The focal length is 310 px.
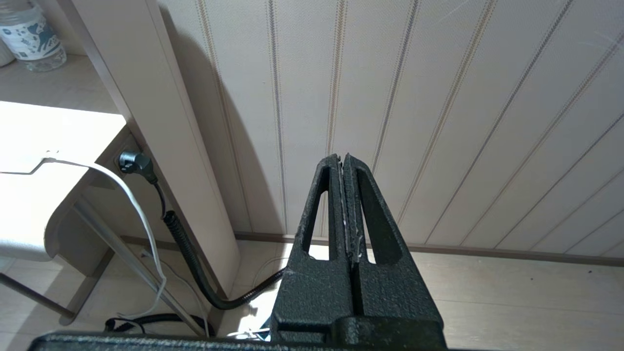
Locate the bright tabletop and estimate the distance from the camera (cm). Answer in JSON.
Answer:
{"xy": [43, 141], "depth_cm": 40.4}

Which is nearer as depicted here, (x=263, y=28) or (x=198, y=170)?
(x=263, y=28)

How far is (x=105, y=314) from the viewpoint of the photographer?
0.994 metres

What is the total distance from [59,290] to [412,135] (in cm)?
120.3

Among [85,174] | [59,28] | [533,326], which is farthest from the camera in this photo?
[533,326]

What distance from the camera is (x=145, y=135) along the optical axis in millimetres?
485

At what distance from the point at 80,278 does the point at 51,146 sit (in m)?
0.879

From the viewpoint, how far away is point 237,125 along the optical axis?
74.7cm

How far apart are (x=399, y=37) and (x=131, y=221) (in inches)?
39.81

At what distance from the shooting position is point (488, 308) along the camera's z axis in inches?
38.57

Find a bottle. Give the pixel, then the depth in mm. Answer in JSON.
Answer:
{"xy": [29, 33], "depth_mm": 503}

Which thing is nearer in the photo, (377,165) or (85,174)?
(85,174)

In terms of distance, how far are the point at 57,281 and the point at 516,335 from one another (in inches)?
58.39

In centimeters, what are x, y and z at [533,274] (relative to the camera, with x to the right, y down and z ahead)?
(74.4, 32.5, 104.3)

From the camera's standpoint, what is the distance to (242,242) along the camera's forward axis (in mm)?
1169

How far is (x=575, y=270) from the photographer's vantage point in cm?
104.8

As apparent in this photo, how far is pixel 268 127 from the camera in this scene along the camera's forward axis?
73.9 centimetres

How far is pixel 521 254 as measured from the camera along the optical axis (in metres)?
1.059

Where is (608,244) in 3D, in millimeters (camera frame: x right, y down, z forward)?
(940, 213, 979)

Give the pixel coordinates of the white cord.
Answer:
(128,192)
